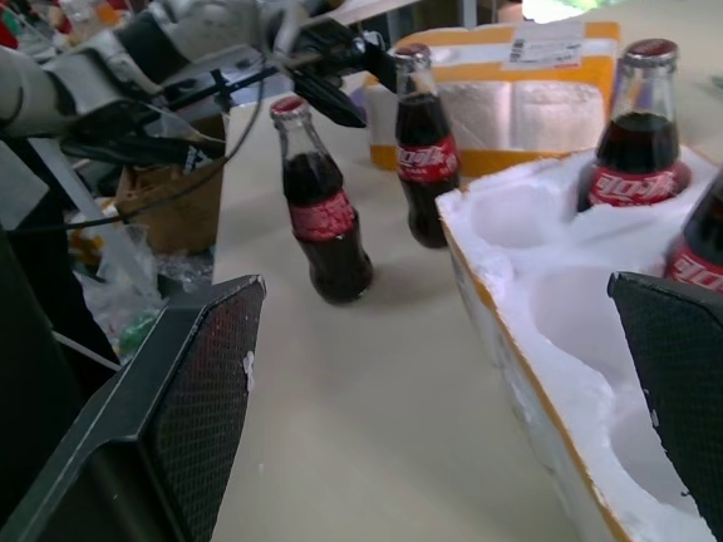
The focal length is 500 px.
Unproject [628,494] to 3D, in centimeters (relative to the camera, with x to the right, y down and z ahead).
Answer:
(9.7, 8.2, 17.9)

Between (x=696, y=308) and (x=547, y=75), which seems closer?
(x=696, y=308)

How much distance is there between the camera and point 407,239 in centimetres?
46.9

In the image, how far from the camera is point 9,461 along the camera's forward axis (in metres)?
0.26

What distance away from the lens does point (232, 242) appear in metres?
0.53

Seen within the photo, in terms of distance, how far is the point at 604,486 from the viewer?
0.601 feet

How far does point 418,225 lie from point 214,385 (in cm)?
37.6

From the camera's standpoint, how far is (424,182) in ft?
1.31

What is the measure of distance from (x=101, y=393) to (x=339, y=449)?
0.28 m

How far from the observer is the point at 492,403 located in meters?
0.32

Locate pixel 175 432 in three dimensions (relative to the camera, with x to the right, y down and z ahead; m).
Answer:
(-0.023, 0.020, 0.062)

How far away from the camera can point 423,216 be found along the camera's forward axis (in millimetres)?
425

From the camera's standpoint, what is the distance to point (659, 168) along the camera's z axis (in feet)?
0.95

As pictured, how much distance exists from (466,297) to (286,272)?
0.19 m

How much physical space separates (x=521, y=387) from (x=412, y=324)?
138 mm

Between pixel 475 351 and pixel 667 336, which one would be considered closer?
pixel 667 336

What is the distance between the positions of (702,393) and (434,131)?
33.5cm

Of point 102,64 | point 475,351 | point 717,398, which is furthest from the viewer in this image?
point 102,64

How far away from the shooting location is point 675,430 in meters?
0.08

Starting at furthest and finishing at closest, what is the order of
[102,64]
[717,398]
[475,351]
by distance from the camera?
1. [102,64]
2. [475,351]
3. [717,398]

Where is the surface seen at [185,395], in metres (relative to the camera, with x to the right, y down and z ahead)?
(-0.023, 0.016, 0.065)

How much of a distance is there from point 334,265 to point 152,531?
1.084 ft

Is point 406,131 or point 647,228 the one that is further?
point 406,131
